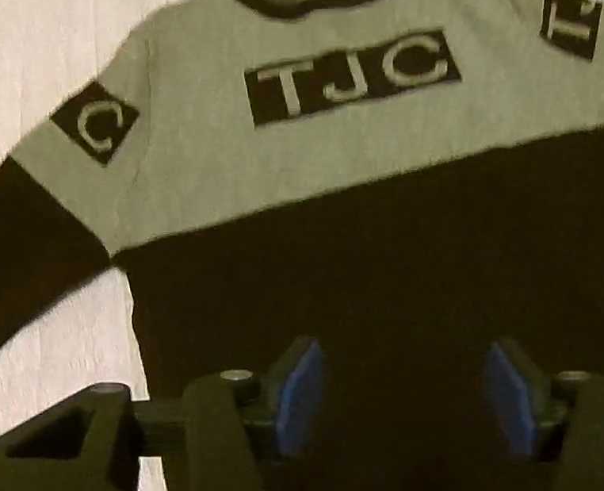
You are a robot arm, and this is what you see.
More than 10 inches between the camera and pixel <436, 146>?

yes

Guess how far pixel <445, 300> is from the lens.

The distance between the lens and pixel <445, 300> is 14.5 inches.

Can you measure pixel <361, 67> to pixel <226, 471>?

The straight-line distance between pixel <361, 67> and pixel <226, 471> is 15.7 inches.

